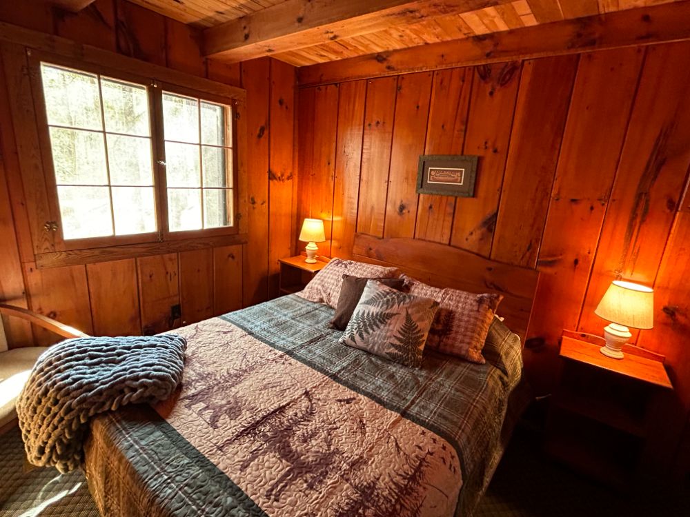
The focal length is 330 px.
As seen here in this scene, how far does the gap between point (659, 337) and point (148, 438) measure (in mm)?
2400

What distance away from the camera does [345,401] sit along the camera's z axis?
4.42ft

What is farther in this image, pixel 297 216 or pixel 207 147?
pixel 297 216

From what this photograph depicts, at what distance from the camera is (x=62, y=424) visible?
3.79ft

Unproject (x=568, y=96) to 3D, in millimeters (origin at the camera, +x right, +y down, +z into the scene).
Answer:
(1225, -888, 1812)

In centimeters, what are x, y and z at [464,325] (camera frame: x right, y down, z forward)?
(64, 36, 178)

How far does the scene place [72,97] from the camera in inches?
74.0

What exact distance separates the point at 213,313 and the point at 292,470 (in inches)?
79.2

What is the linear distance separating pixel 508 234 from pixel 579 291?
0.50 metres

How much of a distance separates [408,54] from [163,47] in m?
1.64

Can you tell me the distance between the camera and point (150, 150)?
221 cm

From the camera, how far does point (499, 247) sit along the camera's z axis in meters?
2.13

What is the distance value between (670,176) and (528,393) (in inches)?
54.0

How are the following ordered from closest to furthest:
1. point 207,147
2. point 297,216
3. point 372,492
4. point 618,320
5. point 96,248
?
point 372,492
point 618,320
point 96,248
point 207,147
point 297,216

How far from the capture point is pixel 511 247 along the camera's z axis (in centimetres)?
209

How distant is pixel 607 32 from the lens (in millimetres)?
1673

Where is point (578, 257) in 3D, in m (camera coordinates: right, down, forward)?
(1.34, -0.01, 1.89)

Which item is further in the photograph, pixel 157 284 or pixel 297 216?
pixel 297 216

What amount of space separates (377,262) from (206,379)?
1.55 m

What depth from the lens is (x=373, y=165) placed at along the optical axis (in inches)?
103

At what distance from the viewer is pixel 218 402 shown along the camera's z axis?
1.29m

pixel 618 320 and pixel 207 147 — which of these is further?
pixel 207 147

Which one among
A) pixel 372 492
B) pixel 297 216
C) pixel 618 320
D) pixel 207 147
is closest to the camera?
pixel 372 492
